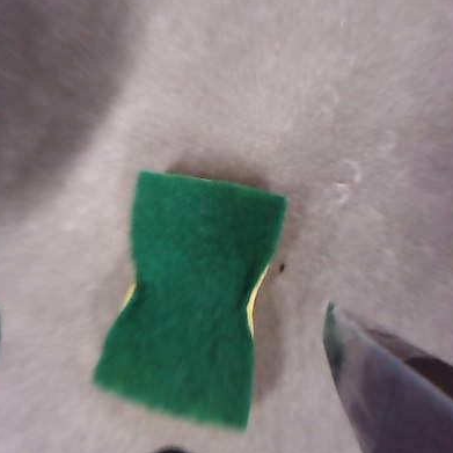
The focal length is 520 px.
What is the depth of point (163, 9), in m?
0.284
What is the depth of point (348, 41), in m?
0.265
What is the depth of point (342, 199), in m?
0.253
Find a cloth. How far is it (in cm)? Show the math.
Pixel: (195, 299)
Edge pixels: (167, 413), (219, 180)
Size in pixels = √((219 - 167)² + (413 - 180)²) = 239 px
True size ≈ 10.2 cm
Depth = focal length · true size / size in pixels = 520 · 10.2 / 239 = 22.2 cm
